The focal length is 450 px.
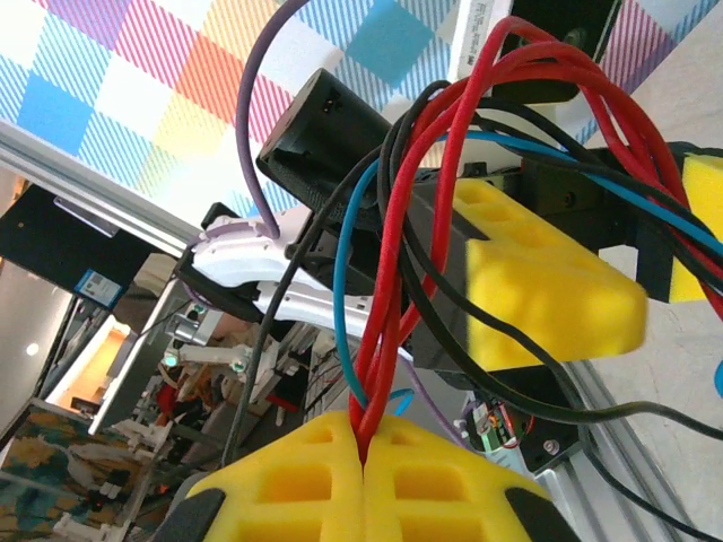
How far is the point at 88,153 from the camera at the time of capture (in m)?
0.675

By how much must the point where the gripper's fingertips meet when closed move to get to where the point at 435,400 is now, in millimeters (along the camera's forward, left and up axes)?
(537, -111, -146)

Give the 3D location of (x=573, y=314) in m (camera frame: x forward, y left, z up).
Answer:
(0.096, -0.047, -0.009)

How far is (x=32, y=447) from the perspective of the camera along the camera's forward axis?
3264 millimetres

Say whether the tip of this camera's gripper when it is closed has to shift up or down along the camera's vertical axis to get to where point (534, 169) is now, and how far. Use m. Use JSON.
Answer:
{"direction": "up", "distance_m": 0.074}

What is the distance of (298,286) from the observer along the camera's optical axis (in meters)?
0.437

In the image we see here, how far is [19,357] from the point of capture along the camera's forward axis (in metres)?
3.829

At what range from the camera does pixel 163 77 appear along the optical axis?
617 millimetres

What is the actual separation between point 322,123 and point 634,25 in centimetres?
59.6

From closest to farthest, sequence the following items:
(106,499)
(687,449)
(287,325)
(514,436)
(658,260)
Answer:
(658,260) < (687,449) < (514,436) < (287,325) < (106,499)

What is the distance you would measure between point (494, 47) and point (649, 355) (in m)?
0.387

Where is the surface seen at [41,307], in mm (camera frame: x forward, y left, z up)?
(3760, 2694, -300)

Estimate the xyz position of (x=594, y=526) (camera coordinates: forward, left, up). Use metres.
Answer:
(0.351, -0.190, -0.203)

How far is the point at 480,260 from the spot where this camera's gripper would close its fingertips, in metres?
0.047

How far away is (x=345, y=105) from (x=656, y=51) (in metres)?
0.609

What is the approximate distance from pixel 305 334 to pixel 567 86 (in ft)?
3.839

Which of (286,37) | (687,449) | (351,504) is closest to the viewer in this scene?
(351,504)

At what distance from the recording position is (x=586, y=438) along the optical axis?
0.388m

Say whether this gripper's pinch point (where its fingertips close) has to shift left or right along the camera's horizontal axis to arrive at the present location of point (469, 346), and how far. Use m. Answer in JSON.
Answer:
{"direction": "right", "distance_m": 0.026}

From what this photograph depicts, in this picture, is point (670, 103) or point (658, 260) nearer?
point (658, 260)

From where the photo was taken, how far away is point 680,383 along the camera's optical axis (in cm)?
34.8

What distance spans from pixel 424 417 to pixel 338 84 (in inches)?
20.36

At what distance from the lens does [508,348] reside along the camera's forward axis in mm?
103

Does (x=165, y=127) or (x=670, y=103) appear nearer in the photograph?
(x=670, y=103)

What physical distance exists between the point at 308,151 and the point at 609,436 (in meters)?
0.347

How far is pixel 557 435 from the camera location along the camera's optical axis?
40.7 centimetres

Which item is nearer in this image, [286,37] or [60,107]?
[286,37]
